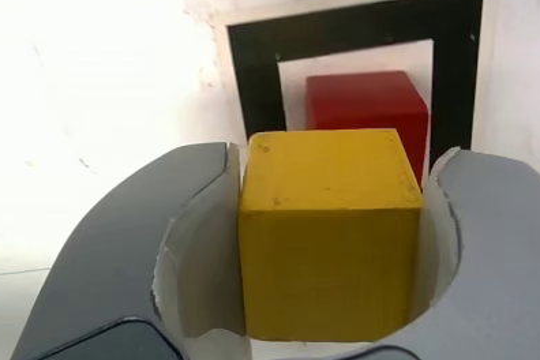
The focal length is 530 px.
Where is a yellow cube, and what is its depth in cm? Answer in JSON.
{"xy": [332, 236], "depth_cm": 11.2}
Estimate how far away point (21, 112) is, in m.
0.229
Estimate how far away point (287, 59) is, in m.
0.214
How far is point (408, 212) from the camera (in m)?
0.108
